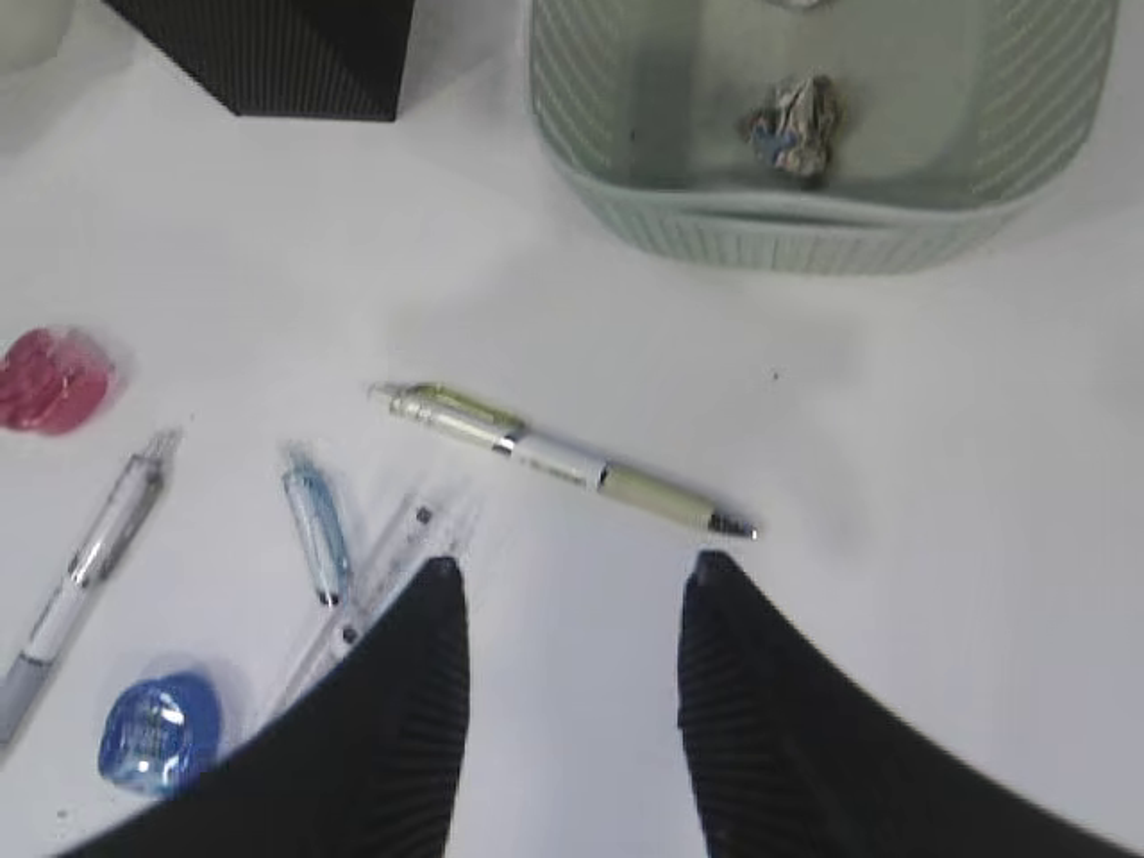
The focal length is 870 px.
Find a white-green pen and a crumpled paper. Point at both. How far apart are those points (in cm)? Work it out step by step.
White-green pen: at (563, 462), depth: about 30.4 cm
Crumpled paper: at (796, 126), depth: about 30.8 cm
Offset in the image plane: about 14.3 cm
Depth offset = 30.8 - 30.4 = 0.4 cm
Total distance = sqrt(offset in the image plane^2 + depth offset^2) = sqrt(14.3^2 + 0.4^2) = 14.3 cm
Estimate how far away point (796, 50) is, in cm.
32.5
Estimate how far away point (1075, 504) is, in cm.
28.0
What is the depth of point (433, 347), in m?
0.33
